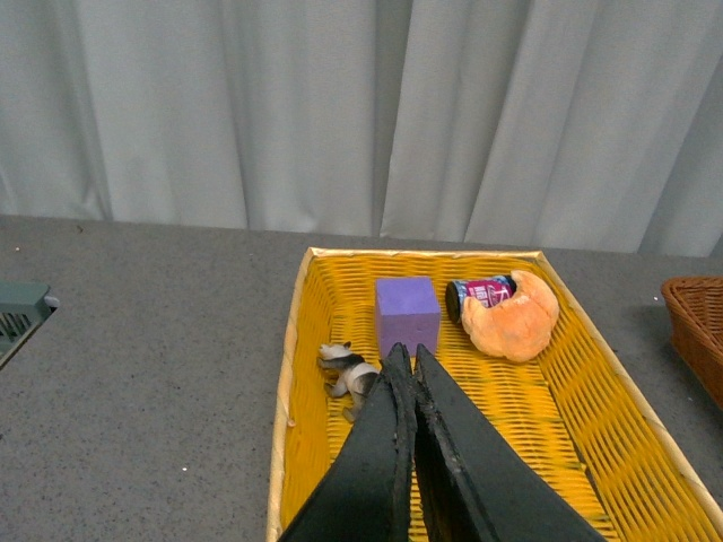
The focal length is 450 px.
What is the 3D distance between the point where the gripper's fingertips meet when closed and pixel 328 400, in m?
0.33

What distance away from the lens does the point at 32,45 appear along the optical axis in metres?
0.54

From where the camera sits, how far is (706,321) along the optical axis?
1.684 ft

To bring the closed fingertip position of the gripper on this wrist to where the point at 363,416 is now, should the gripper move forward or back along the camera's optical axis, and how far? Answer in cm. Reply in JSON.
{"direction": "back", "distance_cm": 2.7}

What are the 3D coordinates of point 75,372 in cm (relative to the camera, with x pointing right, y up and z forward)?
(-28.1, -9.3, 43.9)

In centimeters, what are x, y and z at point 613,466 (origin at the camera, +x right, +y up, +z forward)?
(19.9, -14.9, 35.2)

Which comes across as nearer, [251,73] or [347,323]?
[347,323]

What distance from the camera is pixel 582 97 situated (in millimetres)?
556

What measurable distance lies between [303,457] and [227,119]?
43.3 centimetres

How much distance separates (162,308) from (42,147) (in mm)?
304

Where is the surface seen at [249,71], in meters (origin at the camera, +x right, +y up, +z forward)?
(-0.138, 0.256, 0.556)

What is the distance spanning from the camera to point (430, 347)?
1.503ft

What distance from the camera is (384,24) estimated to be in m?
0.52

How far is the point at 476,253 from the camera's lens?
1.755ft

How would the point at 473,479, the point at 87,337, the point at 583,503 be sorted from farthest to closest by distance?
the point at 87,337 > the point at 583,503 > the point at 473,479

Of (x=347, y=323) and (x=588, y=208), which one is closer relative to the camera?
(x=347, y=323)

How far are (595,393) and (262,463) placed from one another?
293 mm

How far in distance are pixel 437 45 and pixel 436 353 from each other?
1.106 feet

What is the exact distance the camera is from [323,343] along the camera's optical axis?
0.46 metres

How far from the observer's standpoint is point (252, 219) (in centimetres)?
67.5

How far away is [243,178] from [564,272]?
1.536 ft

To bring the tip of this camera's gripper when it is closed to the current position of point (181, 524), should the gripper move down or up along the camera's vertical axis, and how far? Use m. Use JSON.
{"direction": "down", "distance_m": 0.162}

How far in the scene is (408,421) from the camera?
0.07m

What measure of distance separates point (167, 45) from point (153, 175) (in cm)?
17.6

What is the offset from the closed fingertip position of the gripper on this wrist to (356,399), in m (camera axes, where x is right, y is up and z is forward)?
(-0.014, -0.086, 0.285)

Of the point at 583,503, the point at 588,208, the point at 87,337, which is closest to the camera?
the point at 583,503

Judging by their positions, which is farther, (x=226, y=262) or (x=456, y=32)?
(x=226, y=262)
